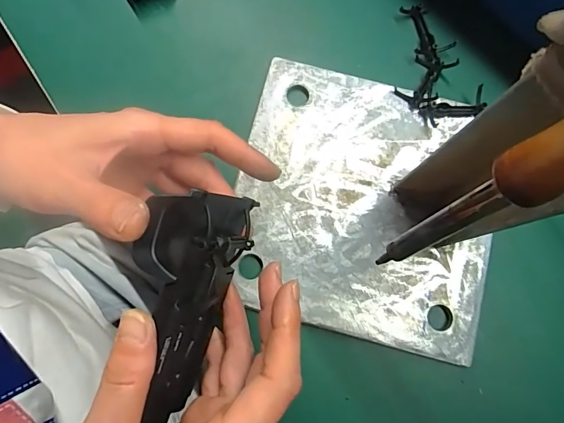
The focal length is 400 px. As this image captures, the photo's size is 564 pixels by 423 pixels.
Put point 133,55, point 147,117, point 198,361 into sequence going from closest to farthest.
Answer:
point 147,117
point 198,361
point 133,55

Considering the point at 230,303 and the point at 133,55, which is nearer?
the point at 230,303

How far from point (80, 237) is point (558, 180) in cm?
42.3

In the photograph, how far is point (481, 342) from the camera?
0.403 meters

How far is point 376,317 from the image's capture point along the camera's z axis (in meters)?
0.288

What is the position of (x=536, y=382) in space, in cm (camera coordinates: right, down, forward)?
(22.7, 15.2, 35.9)

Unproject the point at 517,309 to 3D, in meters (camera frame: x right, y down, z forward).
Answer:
(0.232, 0.096, 0.396)

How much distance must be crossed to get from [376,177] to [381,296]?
3.48 inches

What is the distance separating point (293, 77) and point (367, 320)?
19.6 centimetres

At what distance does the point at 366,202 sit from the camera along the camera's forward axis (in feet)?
0.998

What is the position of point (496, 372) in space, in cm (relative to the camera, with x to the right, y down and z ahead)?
(20.3, 15.2, 38.0)

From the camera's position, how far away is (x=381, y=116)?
1.045 ft

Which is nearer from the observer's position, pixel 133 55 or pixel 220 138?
pixel 220 138

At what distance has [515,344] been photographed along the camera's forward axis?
1.263 ft

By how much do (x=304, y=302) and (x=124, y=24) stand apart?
273 mm

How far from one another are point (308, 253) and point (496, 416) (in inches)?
9.36

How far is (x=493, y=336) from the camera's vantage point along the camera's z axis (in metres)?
0.400

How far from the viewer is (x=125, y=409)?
16.5 cm

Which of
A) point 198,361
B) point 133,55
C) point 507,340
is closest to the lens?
point 198,361

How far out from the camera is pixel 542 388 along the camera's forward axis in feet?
1.161

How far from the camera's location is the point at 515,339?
0.387 metres

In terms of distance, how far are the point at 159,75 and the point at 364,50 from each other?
17.3 cm
